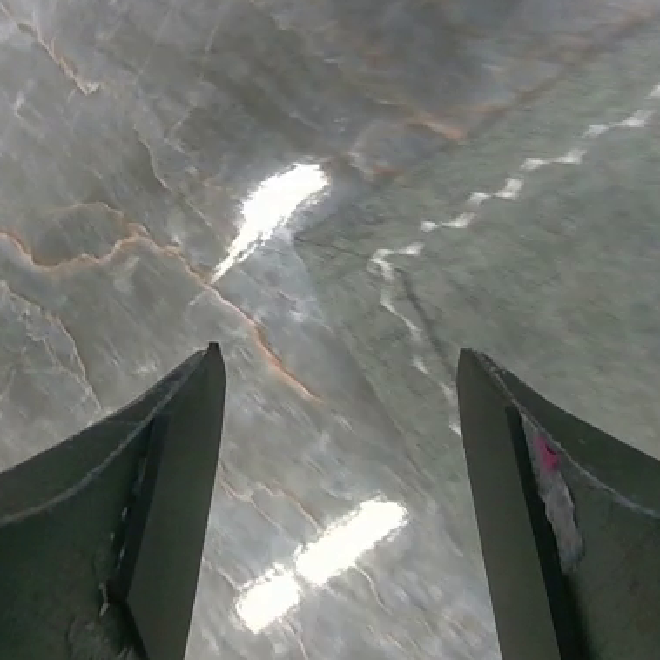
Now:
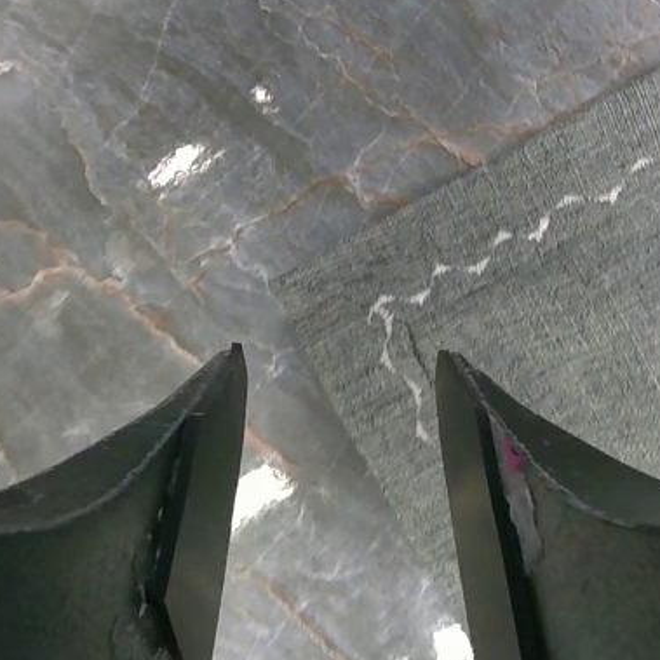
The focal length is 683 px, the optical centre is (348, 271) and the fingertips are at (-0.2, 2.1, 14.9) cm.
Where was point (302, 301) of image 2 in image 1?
[316, 255]
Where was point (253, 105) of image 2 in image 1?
[275, 103]
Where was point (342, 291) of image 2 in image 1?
[348, 247]
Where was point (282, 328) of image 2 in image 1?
[303, 280]
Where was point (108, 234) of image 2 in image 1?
[168, 209]
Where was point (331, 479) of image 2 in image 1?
[349, 410]
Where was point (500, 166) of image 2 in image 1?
[476, 139]
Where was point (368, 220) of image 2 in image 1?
[368, 188]
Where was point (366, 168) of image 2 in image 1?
[366, 147]
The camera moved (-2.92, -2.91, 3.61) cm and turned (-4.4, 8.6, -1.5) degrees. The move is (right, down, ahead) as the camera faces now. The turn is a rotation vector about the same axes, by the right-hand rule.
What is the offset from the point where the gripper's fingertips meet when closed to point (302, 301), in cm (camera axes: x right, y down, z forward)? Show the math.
Same point in image 1: (316, 255)
Lens distortion: small
Without the rotation = (316, 255) rotated by (4.4, -8.6, 1.5) degrees = (212, 199)
Shift in y = 199 - 301 = -102 px
Pixels from centre = 199 - 271 = -72 px
Depth = (focal length · move down - pixels from centre · move ahead) / shift = (683 · (-2.91) - (-72) · 3.61) / (-102) = (-1987.53 - (-259.92)) / (-102) = -1727.61 / (-102) = 16.9 cm
Right of the camera = (x - centre x) · depth / focal length = (302 - 348) · 16.9 / 683 = -1.1 cm
Down from the camera = (y - centre y) · depth / focal length = (301 - 271) · 16.9 / 683 = 0.7 cm
From the fingertips = (right, down, depth) - fingertips = (-1.1, 0.7, 16.9) - (-0.2, 2.1, 14.9) = (-0.9, -1.4, 2.0) cm
If I closed now, would that point be between the fingertips? no
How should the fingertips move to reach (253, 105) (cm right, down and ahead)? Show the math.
Same point in image 1: (275, 103)
Lens distortion: small
Without the rotation = (275, 103) rotated by (4.4, -8.6, 1.5) degrees = (171, 37)
Shift in x = 171 - 253 = -82 px
Pixels from centre = 171 - 348 = -177 px
Depth = (focal length · move right - pixels from centre · move ahead) / shift = (683 · (-2.92) - (-177) · 3.61) / (-82) = (-1994.36 - (-638.97)) / (-82) = -1355.39 / (-82) = 16.5 cm
Right of the camera = (x - centre x) · depth / focal length = (253 - 348) · 16.5 / 683 = -2.3 cm
Down from the camera = (y - centre y) · depth / focal length = (105 - 271) · 16.5 / 683 = -4.0 cm
From the fingertips = (right, down, depth) - fingertips = (-2.3, -4.0, 16.5) - (-0.2, 2.1, 14.9) = (-2.1, -6.1, 1.6) cm
If I closed now, would that point be between the fingertips? no
